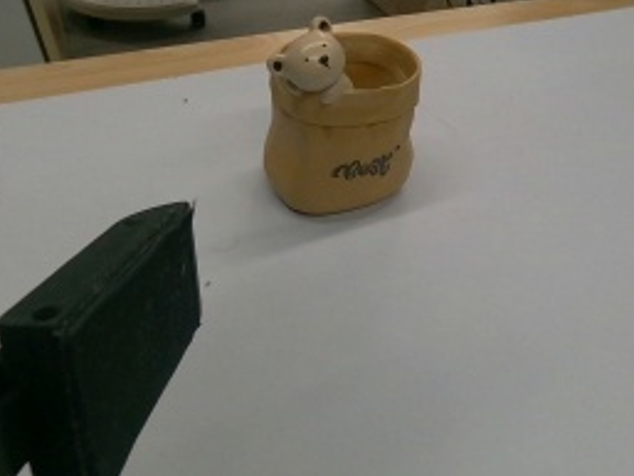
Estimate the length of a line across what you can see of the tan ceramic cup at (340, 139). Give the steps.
Real size ≈ 10.1 cm
Opposite edges: (335, 210), (348, 33)
Apparent size = √((348 − 335)² + (210 − 33)²) = 177 px
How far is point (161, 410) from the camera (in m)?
0.210
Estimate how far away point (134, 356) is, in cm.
7.5
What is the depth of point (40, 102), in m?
0.369
